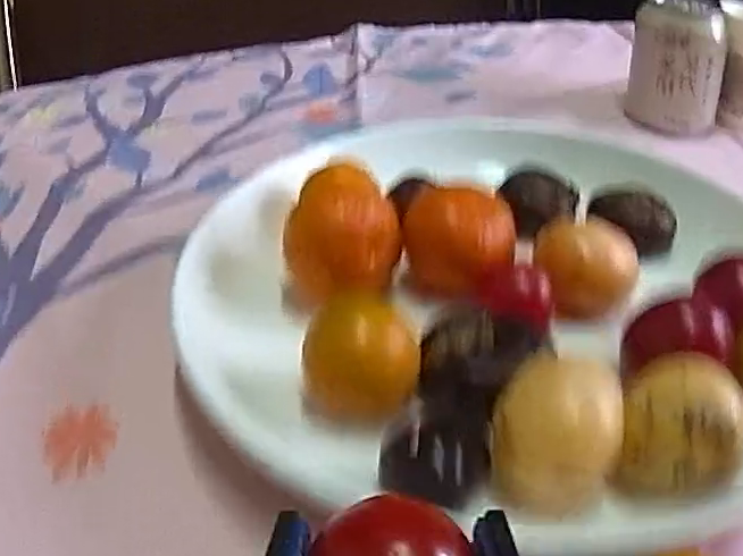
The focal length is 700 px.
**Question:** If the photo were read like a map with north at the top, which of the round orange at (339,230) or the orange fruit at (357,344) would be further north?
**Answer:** the round orange

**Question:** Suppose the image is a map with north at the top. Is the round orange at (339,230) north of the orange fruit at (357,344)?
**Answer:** yes

